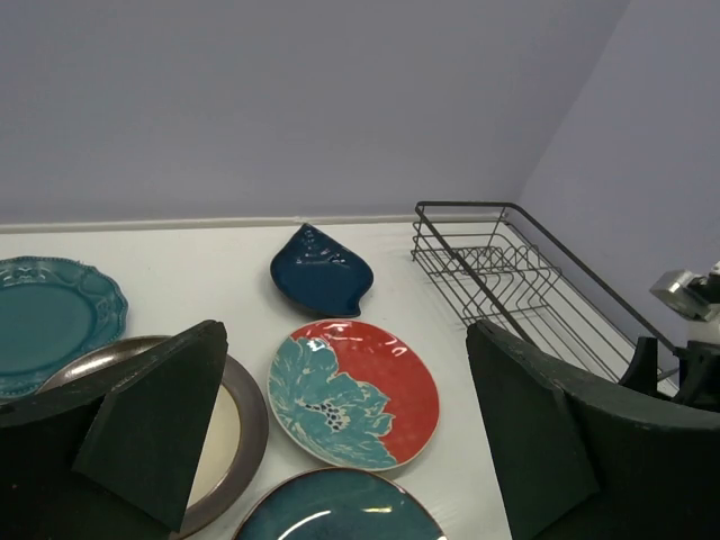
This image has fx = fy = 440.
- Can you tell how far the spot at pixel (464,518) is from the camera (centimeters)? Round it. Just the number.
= 47
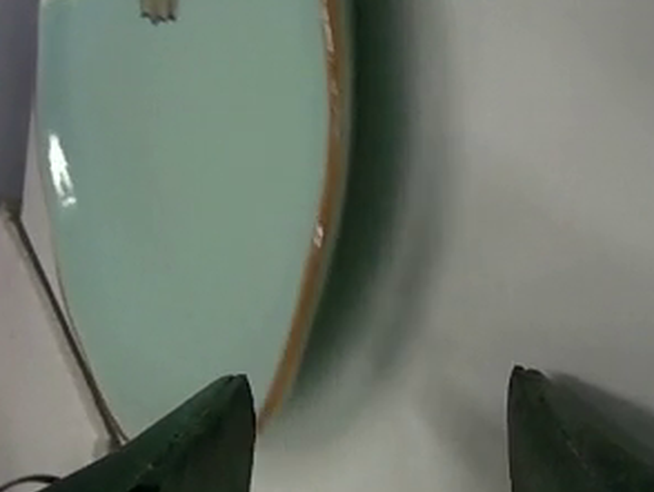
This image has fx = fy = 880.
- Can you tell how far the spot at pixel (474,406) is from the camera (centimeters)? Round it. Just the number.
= 15
